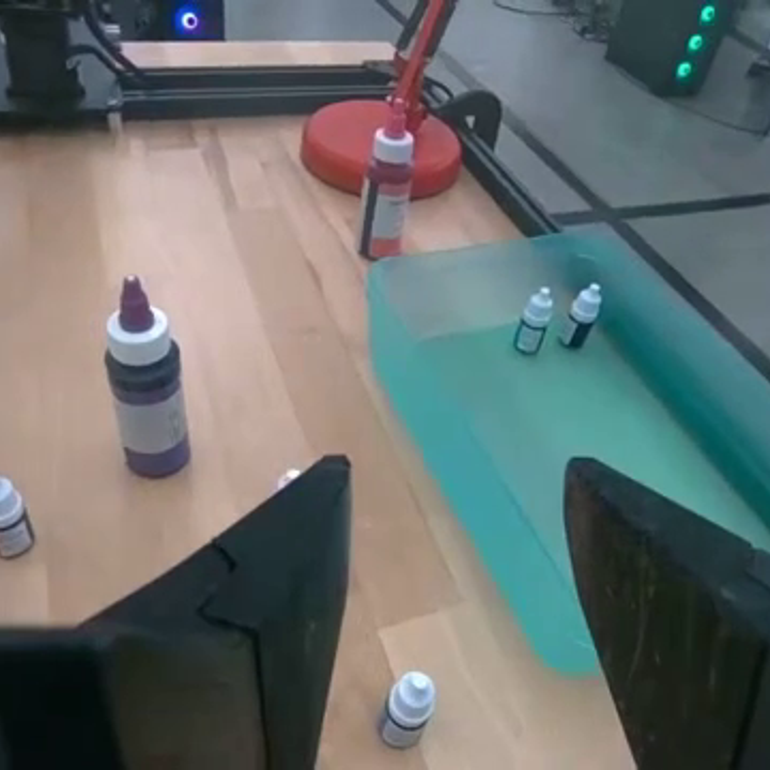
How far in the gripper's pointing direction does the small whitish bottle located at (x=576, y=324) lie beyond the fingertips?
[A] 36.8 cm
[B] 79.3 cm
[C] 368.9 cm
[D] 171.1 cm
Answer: [A]
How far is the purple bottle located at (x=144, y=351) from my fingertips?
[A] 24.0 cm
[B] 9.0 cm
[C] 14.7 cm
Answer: [A]
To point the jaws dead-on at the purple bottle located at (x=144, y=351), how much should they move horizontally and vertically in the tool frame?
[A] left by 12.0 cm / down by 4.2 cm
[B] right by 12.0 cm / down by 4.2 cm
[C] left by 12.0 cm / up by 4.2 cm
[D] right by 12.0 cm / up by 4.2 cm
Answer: [A]
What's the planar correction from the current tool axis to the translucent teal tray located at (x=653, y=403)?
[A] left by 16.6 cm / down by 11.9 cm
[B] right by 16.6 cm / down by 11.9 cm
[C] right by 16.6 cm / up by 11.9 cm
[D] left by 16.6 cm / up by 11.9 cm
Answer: [B]
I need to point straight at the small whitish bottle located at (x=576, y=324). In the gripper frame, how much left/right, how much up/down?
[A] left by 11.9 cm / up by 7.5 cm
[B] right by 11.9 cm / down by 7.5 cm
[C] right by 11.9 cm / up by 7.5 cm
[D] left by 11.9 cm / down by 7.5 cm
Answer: [B]
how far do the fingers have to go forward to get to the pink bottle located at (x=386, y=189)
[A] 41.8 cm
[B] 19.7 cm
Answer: [A]
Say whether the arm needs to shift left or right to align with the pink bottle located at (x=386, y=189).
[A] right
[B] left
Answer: [B]
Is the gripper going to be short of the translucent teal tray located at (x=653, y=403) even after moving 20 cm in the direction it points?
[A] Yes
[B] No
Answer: [A]
